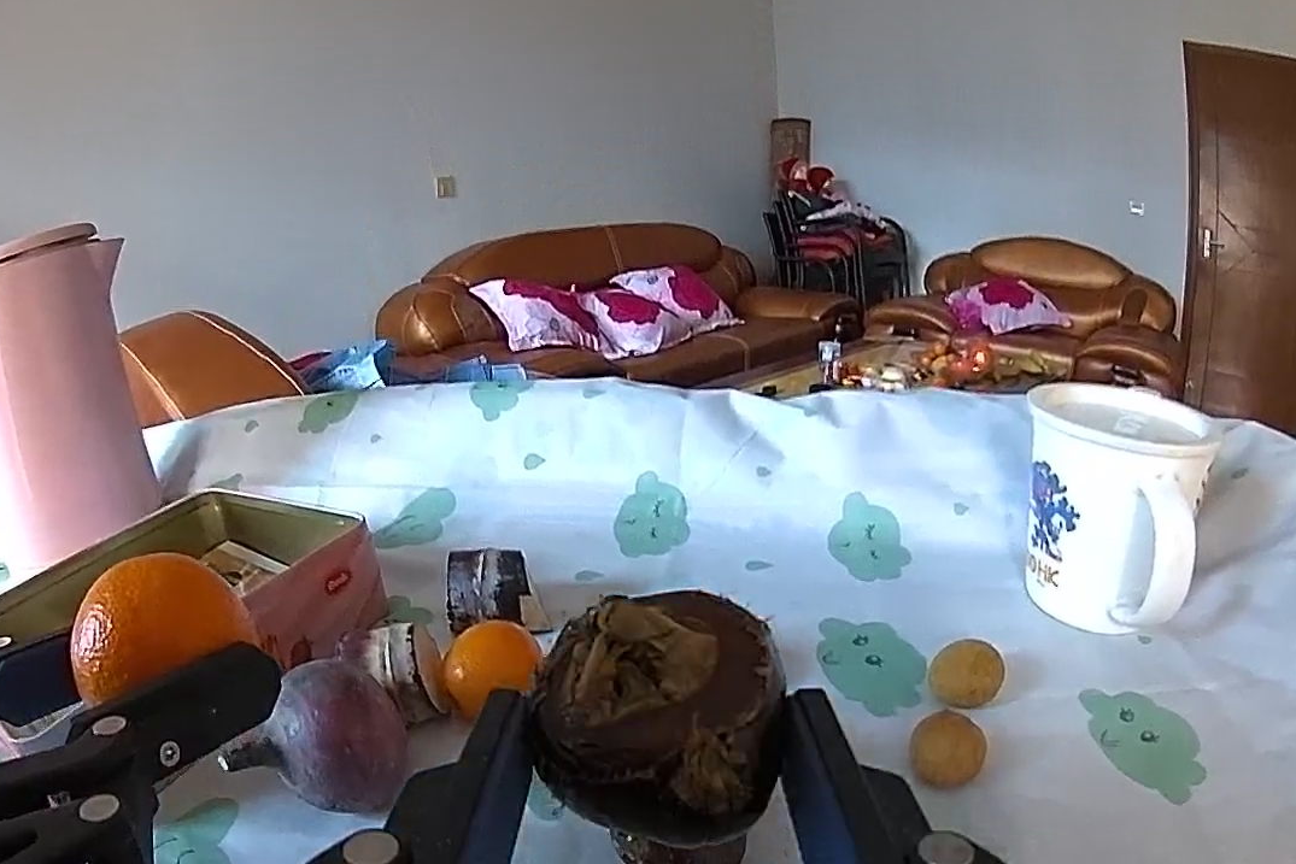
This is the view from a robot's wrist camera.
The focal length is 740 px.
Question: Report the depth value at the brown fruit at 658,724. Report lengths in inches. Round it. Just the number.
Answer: 4

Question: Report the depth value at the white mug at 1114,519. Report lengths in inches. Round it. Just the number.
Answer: 11

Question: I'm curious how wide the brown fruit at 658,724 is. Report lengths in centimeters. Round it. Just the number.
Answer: 4

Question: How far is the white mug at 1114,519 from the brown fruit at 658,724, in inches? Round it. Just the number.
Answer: 10

